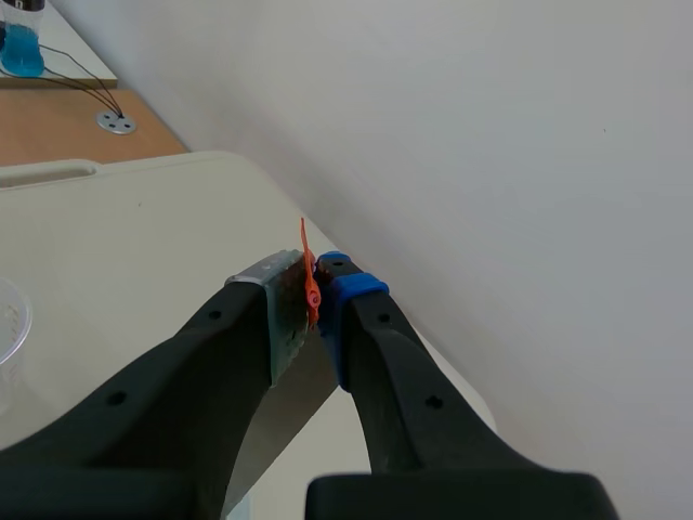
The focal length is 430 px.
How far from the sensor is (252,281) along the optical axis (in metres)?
0.104

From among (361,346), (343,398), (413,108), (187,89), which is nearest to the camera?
(361,346)

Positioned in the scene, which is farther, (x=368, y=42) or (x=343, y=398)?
(x=368, y=42)

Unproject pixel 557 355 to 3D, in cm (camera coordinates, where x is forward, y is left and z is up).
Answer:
(62.8, -30.4, -14.7)

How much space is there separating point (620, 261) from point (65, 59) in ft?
3.753

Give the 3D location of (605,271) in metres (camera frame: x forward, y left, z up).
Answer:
(0.551, -0.331, -0.019)

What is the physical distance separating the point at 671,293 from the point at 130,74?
44.17 inches

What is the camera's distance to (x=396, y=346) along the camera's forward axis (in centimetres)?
7.9

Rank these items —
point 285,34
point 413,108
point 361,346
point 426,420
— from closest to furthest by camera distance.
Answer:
point 426,420 → point 361,346 → point 413,108 → point 285,34

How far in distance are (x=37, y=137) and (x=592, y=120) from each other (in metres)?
0.919

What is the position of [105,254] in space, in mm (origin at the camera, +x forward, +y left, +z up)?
(429, 253, 3)

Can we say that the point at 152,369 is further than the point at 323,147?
No

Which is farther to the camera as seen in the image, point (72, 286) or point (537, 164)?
point (537, 164)

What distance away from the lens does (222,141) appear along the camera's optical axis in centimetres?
87.7

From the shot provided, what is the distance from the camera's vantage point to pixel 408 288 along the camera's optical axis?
73.7 centimetres

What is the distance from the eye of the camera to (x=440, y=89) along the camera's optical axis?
590 millimetres

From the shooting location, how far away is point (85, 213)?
0.446 meters

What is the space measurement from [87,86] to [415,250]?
812mm

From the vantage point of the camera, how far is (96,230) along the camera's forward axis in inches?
17.36

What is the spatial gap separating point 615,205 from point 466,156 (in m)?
0.200

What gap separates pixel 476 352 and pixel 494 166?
0.309 metres

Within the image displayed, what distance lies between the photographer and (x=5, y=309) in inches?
10.78

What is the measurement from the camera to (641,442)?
60.2cm
